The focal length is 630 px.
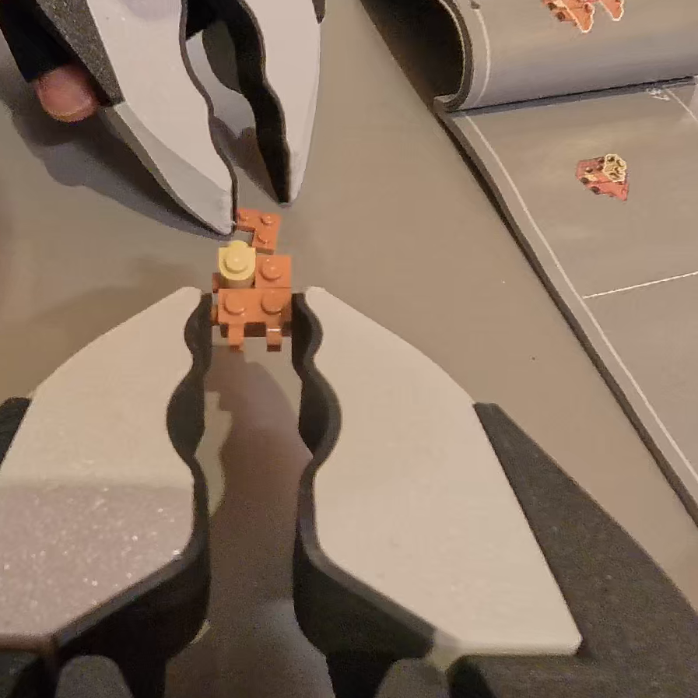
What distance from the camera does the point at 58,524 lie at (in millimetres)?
70

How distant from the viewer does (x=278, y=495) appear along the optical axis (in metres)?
0.17

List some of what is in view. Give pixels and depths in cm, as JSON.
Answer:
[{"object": "small brown brick block", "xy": [252, 306], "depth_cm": 13.3}]

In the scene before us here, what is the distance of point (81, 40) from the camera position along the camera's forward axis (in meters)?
0.15

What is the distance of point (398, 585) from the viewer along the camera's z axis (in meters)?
0.07

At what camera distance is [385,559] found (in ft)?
0.24

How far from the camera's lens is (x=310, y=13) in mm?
193
